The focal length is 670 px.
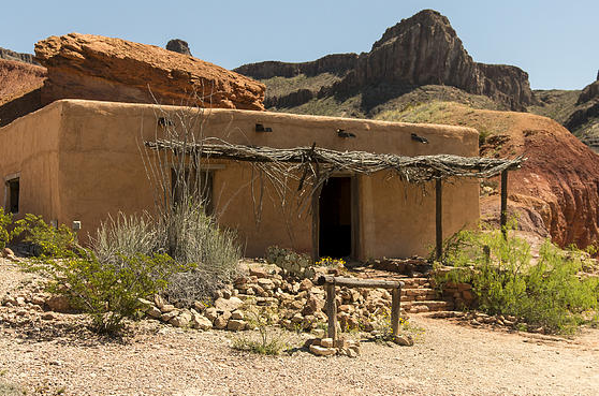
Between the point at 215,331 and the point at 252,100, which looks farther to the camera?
the point at 252,100

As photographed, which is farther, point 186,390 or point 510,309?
point 510,309

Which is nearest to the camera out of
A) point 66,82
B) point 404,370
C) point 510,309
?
point 404,370

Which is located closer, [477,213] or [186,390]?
[186,390]

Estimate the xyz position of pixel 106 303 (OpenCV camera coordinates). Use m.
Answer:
(-1.99, 1.09, 7.18)

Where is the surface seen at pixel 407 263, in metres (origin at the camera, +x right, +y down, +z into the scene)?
(2.06, 1.25, 12.63)

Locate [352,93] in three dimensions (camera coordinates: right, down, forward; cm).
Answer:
(402, -783, 4979)

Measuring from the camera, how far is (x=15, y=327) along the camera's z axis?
6902mm

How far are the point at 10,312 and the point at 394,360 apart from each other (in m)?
4.05

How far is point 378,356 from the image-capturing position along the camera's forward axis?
23.6 feet

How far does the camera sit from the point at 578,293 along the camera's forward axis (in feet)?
34.6

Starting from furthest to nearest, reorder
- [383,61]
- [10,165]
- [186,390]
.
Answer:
[383,61] > [10,165] > [186,390]

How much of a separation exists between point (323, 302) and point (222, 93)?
662 inches

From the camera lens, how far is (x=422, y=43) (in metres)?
50.9

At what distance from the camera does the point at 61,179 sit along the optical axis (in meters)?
11.1

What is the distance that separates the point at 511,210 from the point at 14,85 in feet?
122

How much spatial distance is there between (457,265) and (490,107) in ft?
118

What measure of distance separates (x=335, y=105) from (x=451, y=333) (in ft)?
131

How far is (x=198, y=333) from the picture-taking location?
7401 mm

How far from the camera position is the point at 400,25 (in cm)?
5473

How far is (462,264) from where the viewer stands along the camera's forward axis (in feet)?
38.0

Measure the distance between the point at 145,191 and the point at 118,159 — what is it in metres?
0.71

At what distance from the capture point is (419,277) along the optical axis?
1206 centimetres
